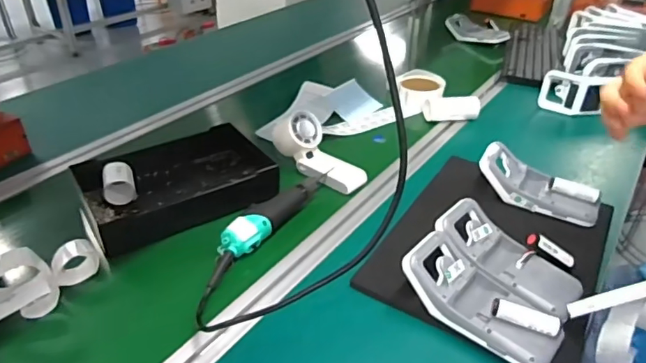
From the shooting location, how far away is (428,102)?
93.2 centimetres

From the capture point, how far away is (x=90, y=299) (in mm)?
580

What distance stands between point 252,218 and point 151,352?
0.194 m

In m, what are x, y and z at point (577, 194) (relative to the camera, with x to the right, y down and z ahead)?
(0.352, 0.018, 0.689)

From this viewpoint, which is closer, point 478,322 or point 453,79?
point 478,322

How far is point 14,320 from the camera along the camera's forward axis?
1.726 feet

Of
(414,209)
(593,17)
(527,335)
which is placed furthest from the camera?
(593,17)

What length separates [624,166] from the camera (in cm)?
82.8

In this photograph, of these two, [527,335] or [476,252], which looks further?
[476,252]

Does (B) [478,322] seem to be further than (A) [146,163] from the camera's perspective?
No

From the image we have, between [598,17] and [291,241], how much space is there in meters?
1.136

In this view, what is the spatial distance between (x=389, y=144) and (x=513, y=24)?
2.718ft

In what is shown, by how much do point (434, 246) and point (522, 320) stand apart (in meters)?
0.117

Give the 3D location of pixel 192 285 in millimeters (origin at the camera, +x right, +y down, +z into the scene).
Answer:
(-166, 132, 634)

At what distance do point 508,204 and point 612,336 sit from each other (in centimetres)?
23.4

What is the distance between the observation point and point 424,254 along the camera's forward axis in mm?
547

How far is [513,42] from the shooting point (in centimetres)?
127.2

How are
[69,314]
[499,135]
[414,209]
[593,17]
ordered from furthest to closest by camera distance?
1. [593,17]
2. [499,135]
3. [414,209]
4. [69,314]

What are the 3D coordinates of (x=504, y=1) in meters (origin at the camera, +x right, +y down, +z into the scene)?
(0.569, -0.562, 1.564)

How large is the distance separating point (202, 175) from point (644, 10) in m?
1.405

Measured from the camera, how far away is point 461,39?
53.78 inches

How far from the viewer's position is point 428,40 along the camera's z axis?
2.217 meters

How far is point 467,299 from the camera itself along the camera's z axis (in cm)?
55.4
